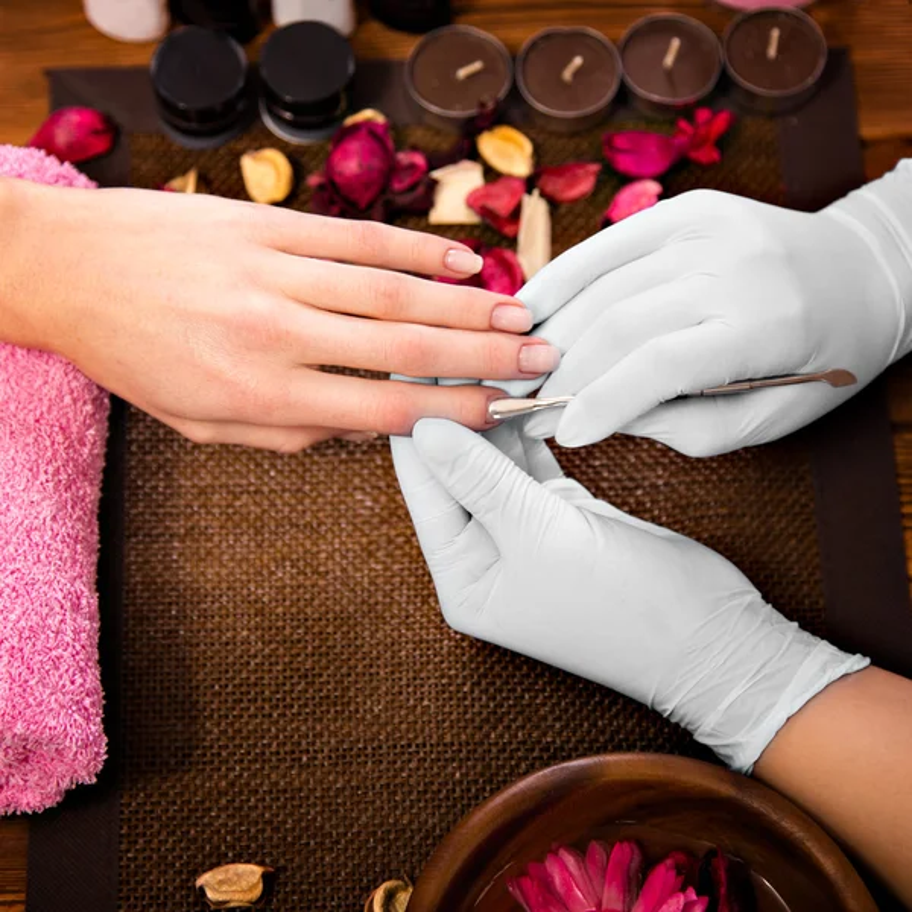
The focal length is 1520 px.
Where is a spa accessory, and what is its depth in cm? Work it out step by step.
Location: (728, 389)
Edge pixels: (488, 411), (856, 377)
Apparent size = √((856 − 488)² + (411 − 377)²) = 370 px
Real size ≈ 12.7 cm
Depth = focal length × real size / apparent size = 1520 × 12.7 / 370 = 52.2 cm
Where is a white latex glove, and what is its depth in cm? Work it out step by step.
Location: (602, 589)
Edge pixels: (392, 452), (798, 707)
Apparent size = √((798 − 392)² + (707 − 452)²) = 479 px
Real size ≈ 16.7 cm
Depth = focal length × real size / apparent size = 1520 × 16.7 / 479 = 53.0 cm
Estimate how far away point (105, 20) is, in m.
0.60
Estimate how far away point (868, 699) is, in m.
0.51
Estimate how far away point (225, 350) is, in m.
0.53
